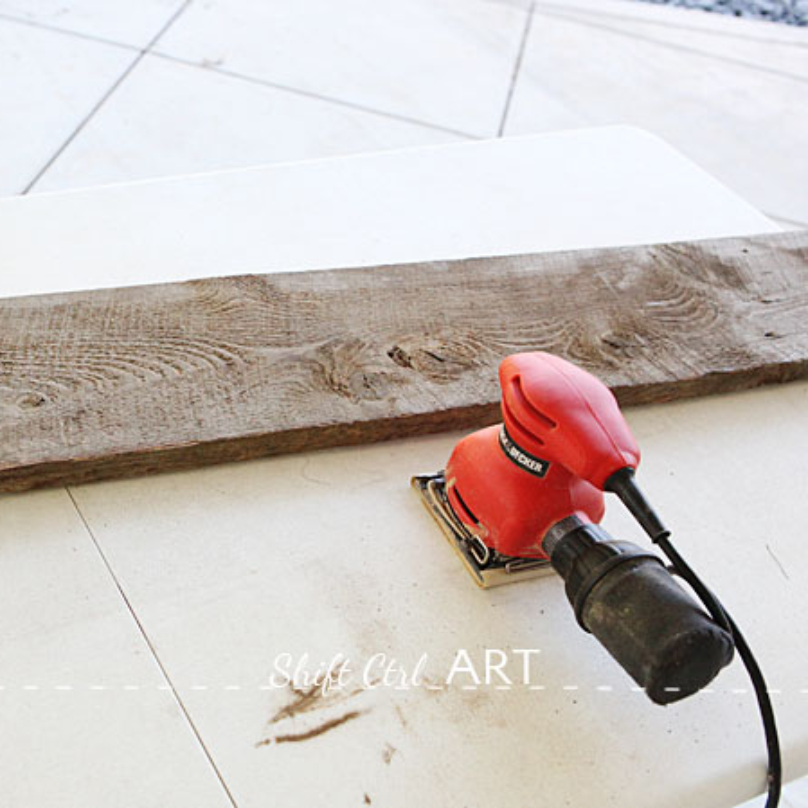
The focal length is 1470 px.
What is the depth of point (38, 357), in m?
0.943
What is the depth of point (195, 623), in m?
0.844
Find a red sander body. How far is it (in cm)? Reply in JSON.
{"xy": [531, 466], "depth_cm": 83.1}
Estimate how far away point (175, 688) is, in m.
0.815
